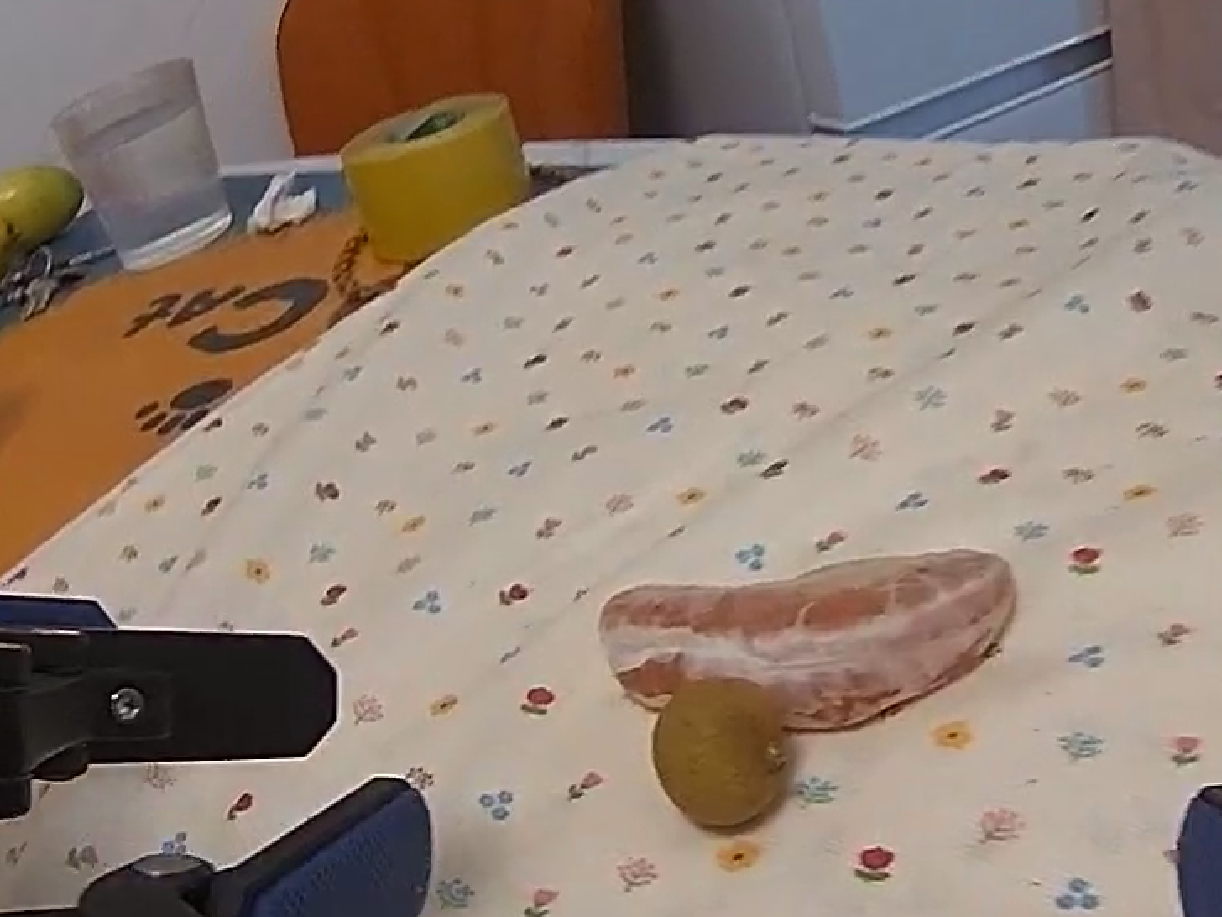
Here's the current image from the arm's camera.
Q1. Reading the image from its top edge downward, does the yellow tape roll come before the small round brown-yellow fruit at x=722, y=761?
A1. yes

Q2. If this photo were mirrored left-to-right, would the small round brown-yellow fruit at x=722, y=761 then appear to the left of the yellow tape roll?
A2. yes

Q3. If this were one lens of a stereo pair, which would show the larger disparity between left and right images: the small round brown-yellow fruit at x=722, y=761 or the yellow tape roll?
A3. the small round brown-yellow fruit

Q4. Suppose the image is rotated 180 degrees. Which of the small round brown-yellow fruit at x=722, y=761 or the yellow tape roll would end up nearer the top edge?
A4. the small round brown-yellow fruit

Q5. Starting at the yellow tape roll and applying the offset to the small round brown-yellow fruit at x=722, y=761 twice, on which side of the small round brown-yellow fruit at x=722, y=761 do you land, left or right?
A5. right

